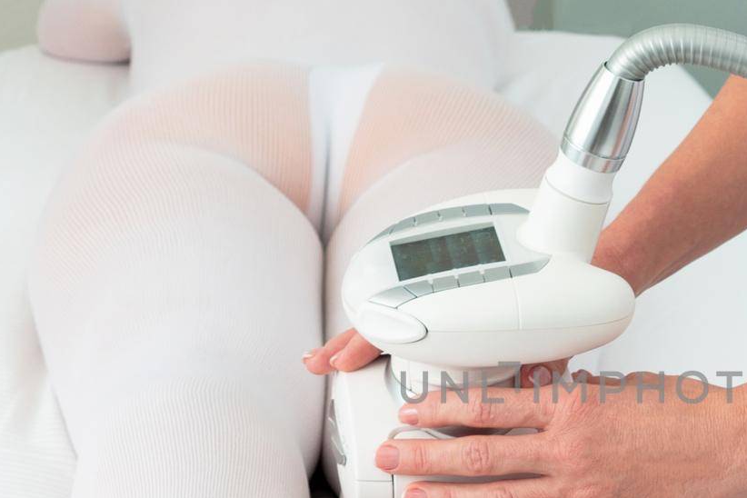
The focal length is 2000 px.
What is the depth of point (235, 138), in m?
1.266
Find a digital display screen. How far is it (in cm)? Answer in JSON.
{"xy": [446, 253], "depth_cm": 97.8}
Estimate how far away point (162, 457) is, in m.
0.989
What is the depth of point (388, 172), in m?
1.271
